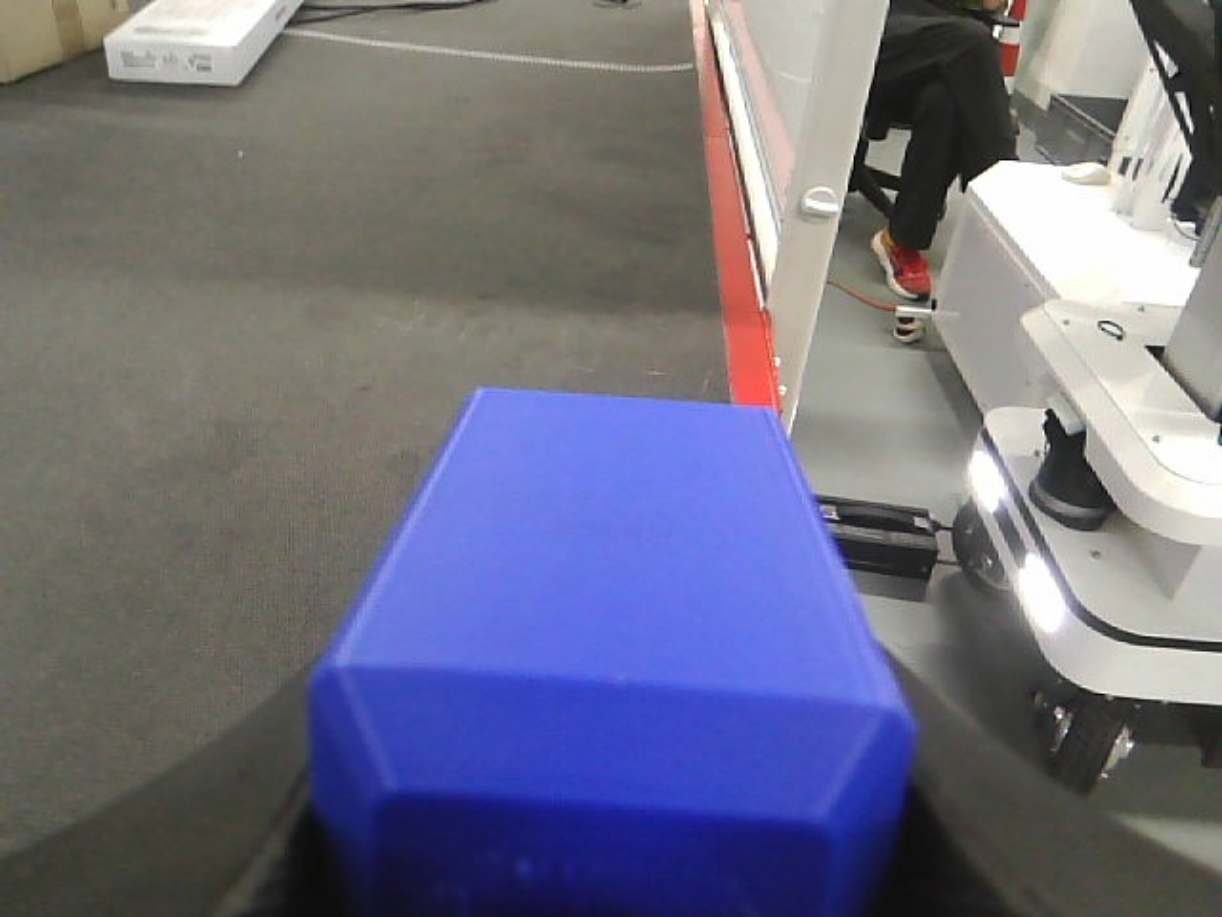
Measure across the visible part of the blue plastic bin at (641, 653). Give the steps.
Actual span ≈ 4.7 cm
Opposite edges: (325, 653), (881, 653)
Span in pixels = 881 - 325 = 556 px
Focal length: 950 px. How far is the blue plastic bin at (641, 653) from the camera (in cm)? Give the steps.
Distance = focal length · actual span / span in pixels = 950 · 4.7 / 556 = 8.0 cm
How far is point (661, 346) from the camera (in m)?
0.660
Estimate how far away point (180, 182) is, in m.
0.838
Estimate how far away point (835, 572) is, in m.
0.093
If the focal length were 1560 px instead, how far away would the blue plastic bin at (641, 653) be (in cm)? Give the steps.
Distance = focal length · actual span / span in pixels = 1560 · 4.7 / 556 = 13.2 cm
